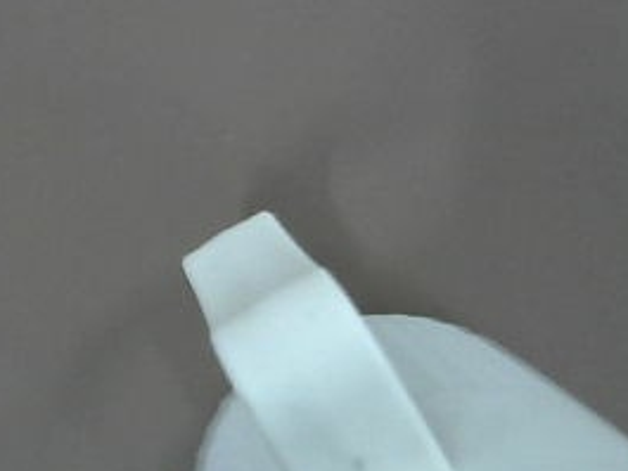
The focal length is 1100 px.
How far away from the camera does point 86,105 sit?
21.7cm

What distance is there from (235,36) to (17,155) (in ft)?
0.17

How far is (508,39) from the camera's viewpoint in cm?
23.3

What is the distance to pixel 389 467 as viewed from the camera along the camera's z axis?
0.555 ft

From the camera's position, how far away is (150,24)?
21.7 centimetres

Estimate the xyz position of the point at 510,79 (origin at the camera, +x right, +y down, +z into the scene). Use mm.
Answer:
(40, -33, 234)

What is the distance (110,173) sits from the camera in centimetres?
22.0

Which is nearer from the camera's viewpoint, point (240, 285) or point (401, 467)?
point (401, 467)

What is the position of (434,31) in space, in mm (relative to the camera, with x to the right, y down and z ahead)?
(25, -42, 230)

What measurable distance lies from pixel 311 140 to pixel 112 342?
0.06m

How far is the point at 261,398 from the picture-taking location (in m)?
0.17

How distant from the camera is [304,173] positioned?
22.8 centimetres

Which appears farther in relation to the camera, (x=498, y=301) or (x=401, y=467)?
(x=498, y=301)

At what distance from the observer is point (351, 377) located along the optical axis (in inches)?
6.64

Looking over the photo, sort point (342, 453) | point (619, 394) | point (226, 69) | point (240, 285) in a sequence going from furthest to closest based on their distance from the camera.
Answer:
1. point (619, 394)
2. point (226, 69)
3. point (240, 285)
4. point (342, 453)

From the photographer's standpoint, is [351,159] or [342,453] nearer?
[342,453]

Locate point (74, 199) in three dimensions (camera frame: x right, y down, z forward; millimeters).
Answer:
(-48, -7, 219)

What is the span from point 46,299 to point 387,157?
76 millimetres

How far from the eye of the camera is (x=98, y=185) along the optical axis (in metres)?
0.22

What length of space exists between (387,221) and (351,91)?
2.8 centimetres

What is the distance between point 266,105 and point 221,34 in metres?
0.02

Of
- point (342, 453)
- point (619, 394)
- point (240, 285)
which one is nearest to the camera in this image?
point (342, 453)
